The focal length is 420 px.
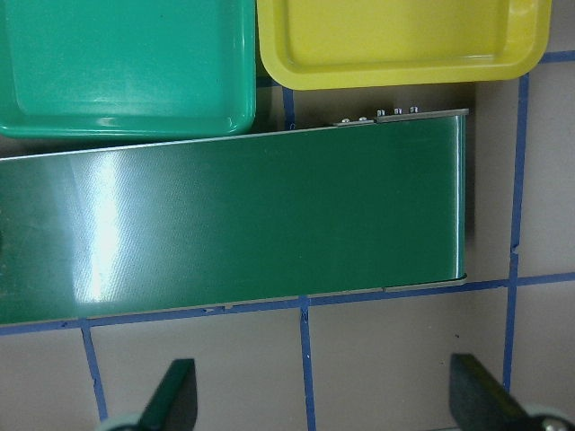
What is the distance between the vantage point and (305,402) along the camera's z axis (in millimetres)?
499

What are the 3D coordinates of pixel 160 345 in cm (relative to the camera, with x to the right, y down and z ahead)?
(-14.6, 14.7, 47.2)

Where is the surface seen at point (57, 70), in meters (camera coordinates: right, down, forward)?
(-0.217, -0.136, 0.391)

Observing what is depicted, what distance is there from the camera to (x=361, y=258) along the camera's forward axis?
377 mm

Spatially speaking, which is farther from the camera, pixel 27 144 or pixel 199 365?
pixel 199 365

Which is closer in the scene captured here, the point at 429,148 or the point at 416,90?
the point at 429,148

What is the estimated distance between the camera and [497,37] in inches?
15.67

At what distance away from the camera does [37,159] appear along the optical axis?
1.143 feet

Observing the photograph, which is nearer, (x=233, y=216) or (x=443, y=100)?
(x=233, y=216)

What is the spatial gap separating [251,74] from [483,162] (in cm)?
25.2

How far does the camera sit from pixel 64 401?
487mm

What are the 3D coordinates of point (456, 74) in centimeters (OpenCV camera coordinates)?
(15.2, -12.8, 38.0)

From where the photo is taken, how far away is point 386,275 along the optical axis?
15.00 inches

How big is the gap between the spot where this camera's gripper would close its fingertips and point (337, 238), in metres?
0.217

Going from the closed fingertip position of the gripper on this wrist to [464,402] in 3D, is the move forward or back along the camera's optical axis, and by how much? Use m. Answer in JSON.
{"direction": "back", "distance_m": 0.027}

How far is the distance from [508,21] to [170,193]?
1.148 feet

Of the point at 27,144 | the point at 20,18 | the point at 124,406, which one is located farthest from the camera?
the point at 124,406

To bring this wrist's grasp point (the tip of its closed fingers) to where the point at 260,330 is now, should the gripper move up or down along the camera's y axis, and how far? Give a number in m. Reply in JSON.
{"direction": "down", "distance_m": 0.073}

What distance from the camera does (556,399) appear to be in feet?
1.683

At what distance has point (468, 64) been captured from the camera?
0.386 m

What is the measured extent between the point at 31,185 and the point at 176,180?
4.81 inches

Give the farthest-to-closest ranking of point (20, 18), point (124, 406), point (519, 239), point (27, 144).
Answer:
1. point (124, 406)
2. point (519, 239)
3. point (27, 144)
4. point (20, 18)

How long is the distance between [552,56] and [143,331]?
0.513 m

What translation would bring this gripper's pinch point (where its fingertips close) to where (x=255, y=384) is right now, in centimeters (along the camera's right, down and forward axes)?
(-5.1, 14.1, 33.0)

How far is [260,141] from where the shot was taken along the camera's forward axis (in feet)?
1.149

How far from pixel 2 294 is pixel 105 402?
0.632ft

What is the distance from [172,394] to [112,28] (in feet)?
1.210
